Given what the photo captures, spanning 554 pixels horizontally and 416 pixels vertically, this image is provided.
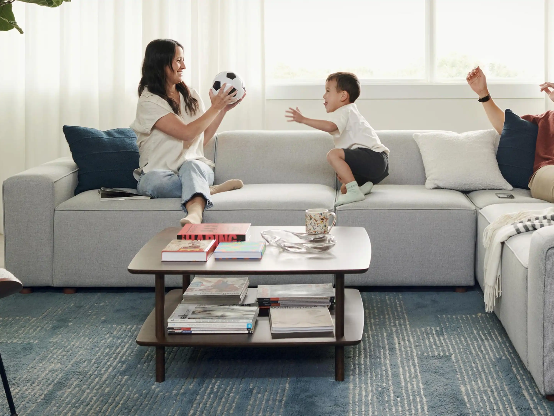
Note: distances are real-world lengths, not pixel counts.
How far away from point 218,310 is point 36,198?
121 centimetres

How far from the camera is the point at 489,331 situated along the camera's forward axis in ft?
8.10

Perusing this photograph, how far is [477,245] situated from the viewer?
294 cm

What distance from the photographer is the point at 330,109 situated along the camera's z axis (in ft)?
11.4

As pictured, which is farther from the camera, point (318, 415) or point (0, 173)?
point (0, 173)

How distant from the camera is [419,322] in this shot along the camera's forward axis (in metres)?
2.58

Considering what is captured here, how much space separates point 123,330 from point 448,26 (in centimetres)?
299

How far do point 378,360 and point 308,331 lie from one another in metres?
0.29

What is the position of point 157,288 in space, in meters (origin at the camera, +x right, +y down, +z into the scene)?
(-0.36, 0.24, 2.01)

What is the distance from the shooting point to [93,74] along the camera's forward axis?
14.1 feet

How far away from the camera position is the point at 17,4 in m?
4.34

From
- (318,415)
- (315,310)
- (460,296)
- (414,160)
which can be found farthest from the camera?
(414,160)

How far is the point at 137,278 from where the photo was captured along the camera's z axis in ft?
9.74

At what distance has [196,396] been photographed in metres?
1.95

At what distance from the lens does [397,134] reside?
3.61 m

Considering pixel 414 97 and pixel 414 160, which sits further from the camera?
pixel 414 97

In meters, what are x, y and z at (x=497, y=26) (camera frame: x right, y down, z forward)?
(1.42, -1.17, 4.37)

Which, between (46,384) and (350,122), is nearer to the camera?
(46,384)

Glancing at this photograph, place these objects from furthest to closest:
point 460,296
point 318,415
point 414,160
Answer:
1. point 414,160
2. point 460,296
3. point 318,415

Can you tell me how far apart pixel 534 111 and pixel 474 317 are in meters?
2.15

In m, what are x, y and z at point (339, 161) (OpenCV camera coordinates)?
(0.30, -0.22, 3.25)

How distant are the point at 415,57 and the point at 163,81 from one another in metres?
1.90

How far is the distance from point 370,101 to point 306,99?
412 mm
